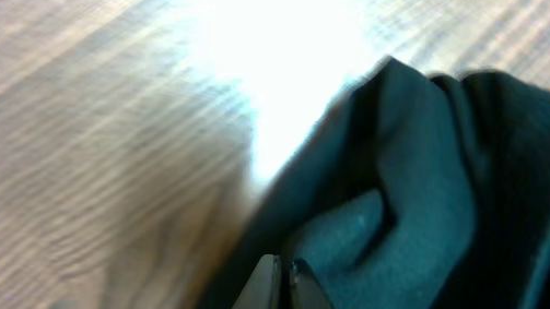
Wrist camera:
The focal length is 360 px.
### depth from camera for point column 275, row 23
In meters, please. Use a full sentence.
Point column 275, row 23 sits 0.170 metres from the camera.

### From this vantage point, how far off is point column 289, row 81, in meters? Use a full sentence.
The z-distance from the camera to point column 289, row 81 is 0.172 metres.

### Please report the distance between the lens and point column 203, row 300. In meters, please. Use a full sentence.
Measured from the camera, point column 203, row 300 is 0.172 metres away.

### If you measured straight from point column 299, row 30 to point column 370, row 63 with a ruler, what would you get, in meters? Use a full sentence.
The straight-line distance between point column 299, row 30 and point column 370, row 63 is 0.039 metres.

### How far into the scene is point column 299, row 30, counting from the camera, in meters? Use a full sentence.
Point column 299, row 30 appears at a camera distance of 0.171 metres.

